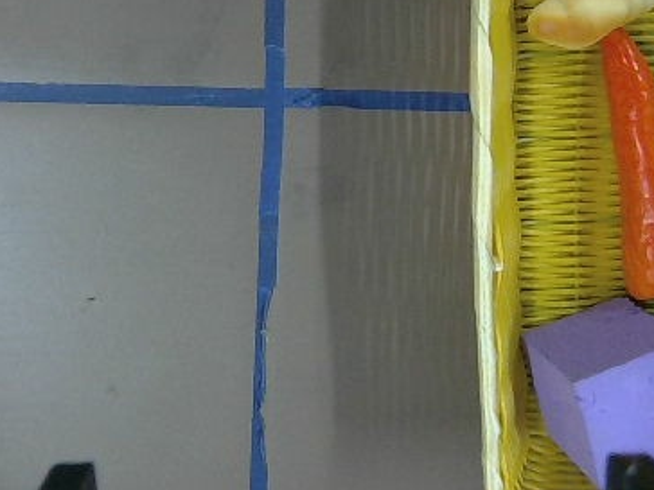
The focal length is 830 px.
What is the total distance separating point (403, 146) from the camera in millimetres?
426

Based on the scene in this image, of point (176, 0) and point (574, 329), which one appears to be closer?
point (176, 0)

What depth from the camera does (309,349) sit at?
449 millimetres

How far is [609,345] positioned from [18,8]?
1.071 ft

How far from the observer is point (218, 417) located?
0.455 meters

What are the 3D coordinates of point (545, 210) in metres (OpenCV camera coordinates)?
(0.111, -0.018, 0.432)

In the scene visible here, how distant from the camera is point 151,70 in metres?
0.405

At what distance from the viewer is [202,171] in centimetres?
42.0

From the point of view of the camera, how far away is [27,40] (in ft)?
1.298

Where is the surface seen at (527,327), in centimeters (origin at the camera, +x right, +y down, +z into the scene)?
(10.4, 4.2, 44.5)

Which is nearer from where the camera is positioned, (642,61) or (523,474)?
(642,61)

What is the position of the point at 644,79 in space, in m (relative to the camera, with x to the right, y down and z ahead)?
(0.151, -0.079, 0.401)

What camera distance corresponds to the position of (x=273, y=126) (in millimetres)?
417

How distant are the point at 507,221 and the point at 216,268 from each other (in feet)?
0.487

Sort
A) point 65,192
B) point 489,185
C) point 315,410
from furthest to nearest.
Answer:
point 315,410 → point 65,192 → point 489,185

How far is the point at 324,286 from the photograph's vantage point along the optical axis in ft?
1.447

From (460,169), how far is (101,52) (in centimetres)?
19.1

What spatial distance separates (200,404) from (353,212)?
0.132 meters

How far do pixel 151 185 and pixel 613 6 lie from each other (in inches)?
9.32

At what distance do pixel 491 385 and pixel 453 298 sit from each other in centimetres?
7.3

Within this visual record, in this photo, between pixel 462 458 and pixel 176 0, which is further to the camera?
pixel 462 458

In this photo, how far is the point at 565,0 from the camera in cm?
38.7

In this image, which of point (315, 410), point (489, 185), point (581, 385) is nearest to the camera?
point (489, 185)
